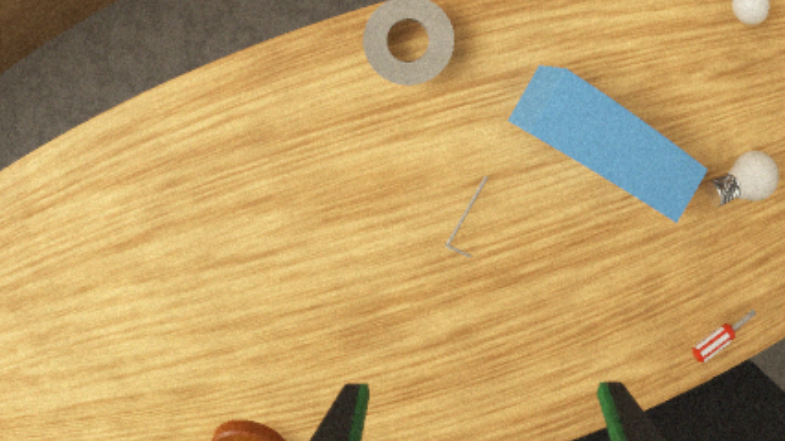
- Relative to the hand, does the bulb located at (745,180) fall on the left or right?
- Right.
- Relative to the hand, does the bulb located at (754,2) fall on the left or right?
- Right.
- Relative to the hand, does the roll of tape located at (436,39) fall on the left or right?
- Left.
